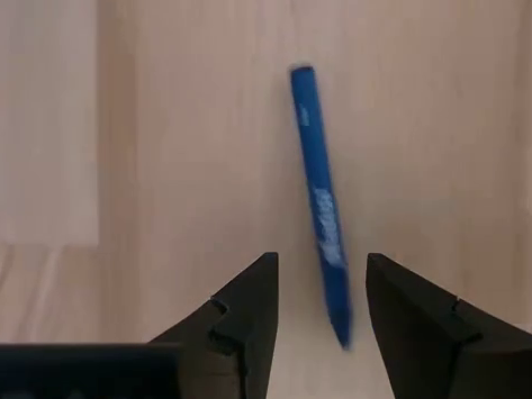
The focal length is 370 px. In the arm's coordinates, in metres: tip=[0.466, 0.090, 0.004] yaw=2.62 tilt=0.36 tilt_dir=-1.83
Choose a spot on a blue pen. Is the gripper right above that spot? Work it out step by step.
Blue pen: at (333, 262)
Going straight down, the gripper lands at: (327, 264)
Error right in the picture ≈ 0.002 m
Error up in the picture ≈ 0.001 m
Picture right, in the arm's axes = (cos(yaw), sin(yaw)) = (cos(2.62), sin(2.62)) = (-0.867, 0.498)
Picture up, in the arm's axes = (-sin(yaw), cos(yaw)) = (-0.498, -0.867)
Move = error right × picture right + error up × picture up = 0.002 × (-0.867, 0.498) + 0.001 × (-0.498, -0.867) = (-0.002, 0.000) m
Goal = tip + move = (0.466, 0.090) + (-0.002, 0.000) = (0.464, 0.090) m
Distance to move = √((-0.002)² + 0.000²) = 0.002 m
Lined up (within 0.02 m)? 0.002 < 0.02, so yes
